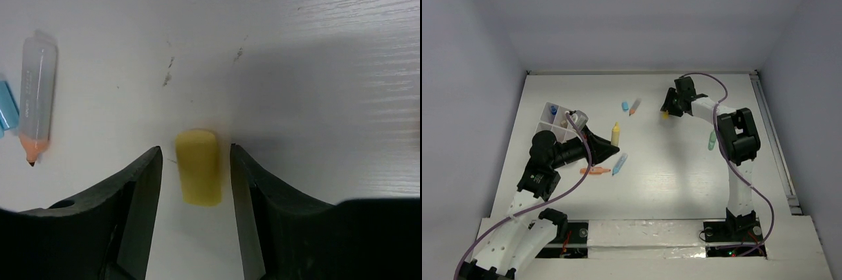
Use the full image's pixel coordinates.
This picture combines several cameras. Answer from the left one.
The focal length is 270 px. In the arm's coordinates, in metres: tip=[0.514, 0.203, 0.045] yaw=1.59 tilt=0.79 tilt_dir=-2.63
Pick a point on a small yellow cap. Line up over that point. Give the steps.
Small yellow cap: at (198, 167)
Spot straight below the gripper: (195, 151)
Offset right in the image: about 0.003 m
Offset up in the image: about -0.008 m
Image right, in the arm's axes = (cos(yaw), sin(yaw)) = (cos(1.59), sin(1.59)) = (-0.019, 1.000)
Image up, in the arm's axes = (-sin(yaw), cos(yaw)) = (-1.000, -0.019)
Move = offset right * image right + offset up * image up = 0.003 * (-0.019, 1.000) + (-0.008) * (-1.000, -0.019) = (0.008, 0.003) m
Goal = tip + move = (0.514, 0.203) + (0.008, 0.003) = (0.522, 0.206) m
Length of the move = sqrt(0.008^2 + 0.003^2) = 0.009 m
Already lined up (within 0.02 m)? 0.009 < 0.02, so yes
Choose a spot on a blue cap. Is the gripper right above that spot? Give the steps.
Blue cap: at (0, 106)
Spot straight below the gripper: (195, 151)
Offset right in the image: about -0.171 m
Offset up in the image: about 0.015 m
Image right, in the arm's axes = (cos(yaw), sin(yaw)) = (cos(1.59), sin(1.59)) = (-0.019, 1.000)
Image up, in the arm's axes = (-sin(yaw), cos(yaw)) = (-1.000, -0.019)
Move = offset right * image right + offset up * image up = -0.171 * (-0.019, 1.000) + 0.015 * (-1.000, -0.019) = (-0.012, -0.171) m
Goal = tip + move = (0.514, 0.203) + (-0.012, -0.171) = (0.502, 0.032) m
Length of the move = sqrt((-0.012)^2 + (-0.171)^2) = 0.171 m
Lined up (within 0.02 m)? 0.171 >= 0.02, so no
